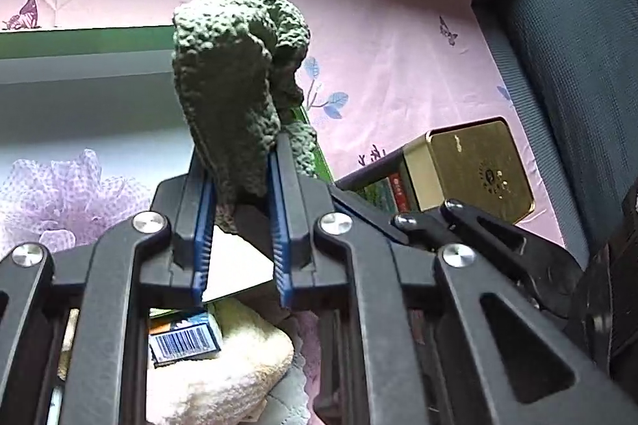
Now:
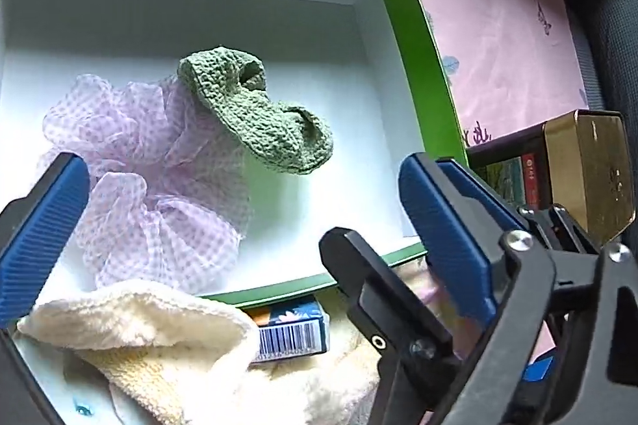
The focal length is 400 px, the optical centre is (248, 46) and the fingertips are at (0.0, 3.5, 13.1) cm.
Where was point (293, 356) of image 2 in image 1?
[194, 355]
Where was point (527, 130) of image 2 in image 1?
[392, 153]
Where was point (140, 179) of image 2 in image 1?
[68, 233]
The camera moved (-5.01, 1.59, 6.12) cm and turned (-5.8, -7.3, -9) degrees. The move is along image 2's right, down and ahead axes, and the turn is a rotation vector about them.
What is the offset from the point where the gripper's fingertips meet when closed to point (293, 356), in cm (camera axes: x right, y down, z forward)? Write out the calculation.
Same point in image 1: (194, 355)
Lens distortion: too large to triangulate
Depth by eye ≈ 13.2 cm
Right of the camera ≈ 1.9 cm
Down from the camera ≈ 13.2 cm
Offset = (right, down, depth) - fingertips = (1.9, 13.2, 13.2) - (0.0, 3.5, 13.1) = (1.9, 9.7, 0.1) cm
Between the fingers? no
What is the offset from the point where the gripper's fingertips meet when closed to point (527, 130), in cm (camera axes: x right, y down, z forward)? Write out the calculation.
Same point in image 1: (392, 153)
Lens distortion: too large to triangulate
Depth by eye ≈ 20.8 cm
Right of the camera ≈ 18.1 cm
Down from the camera ≈ 5.4 cm
Offset = (right, down, depth) - fingertips = (18.1, 5.4, 20.8) - (0.0, 3.5, 13.1) = (18.1, 1.9, 7.7) cm
Between the fingers? no
